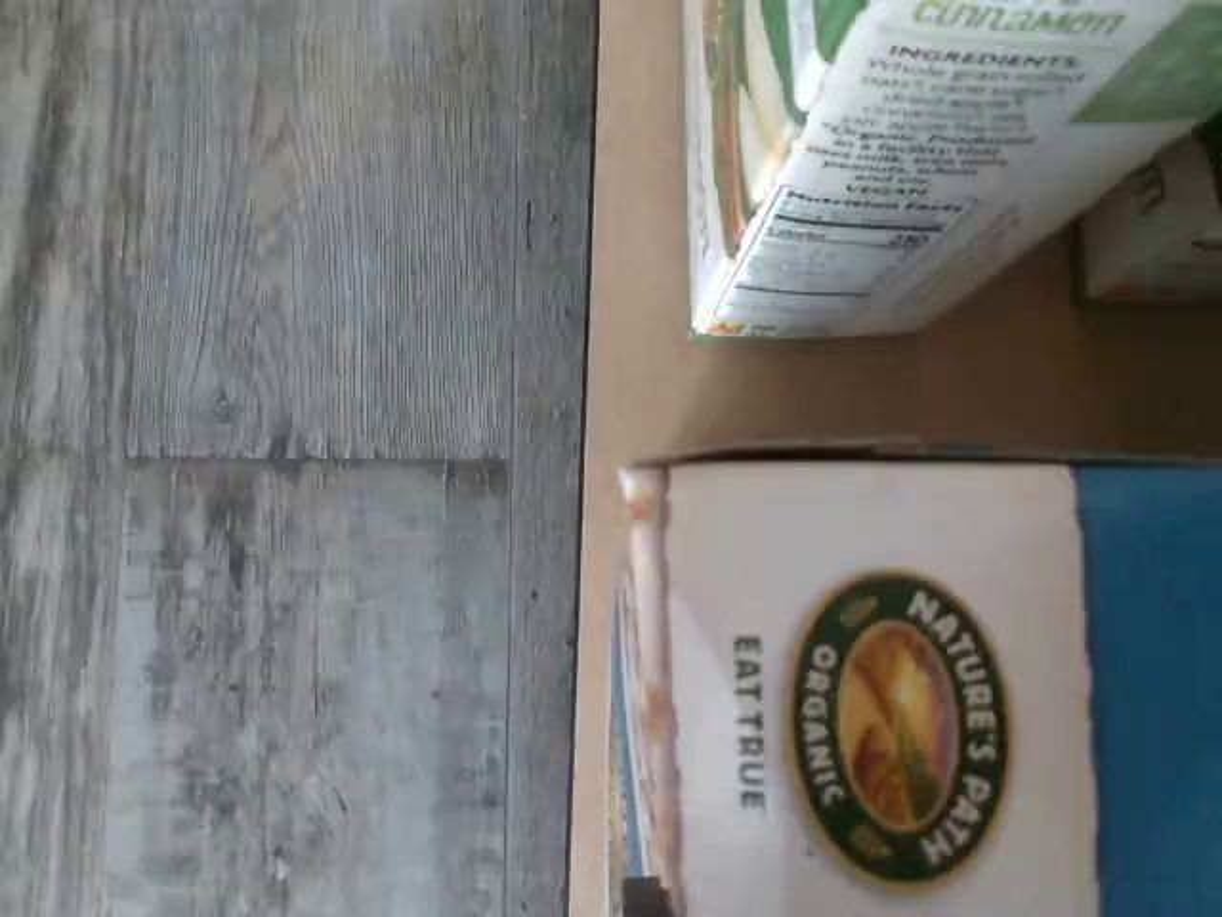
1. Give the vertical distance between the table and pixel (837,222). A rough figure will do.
11 cm
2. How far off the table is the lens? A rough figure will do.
32 cm
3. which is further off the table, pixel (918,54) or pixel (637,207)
pixel (918,54)
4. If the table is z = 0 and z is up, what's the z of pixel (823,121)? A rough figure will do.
15 cm
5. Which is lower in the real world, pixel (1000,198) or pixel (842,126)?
pixel (1000,198)
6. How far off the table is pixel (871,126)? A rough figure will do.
15 cm
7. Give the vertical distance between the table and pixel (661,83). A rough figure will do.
0 cm
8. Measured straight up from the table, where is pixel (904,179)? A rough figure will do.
13 cm
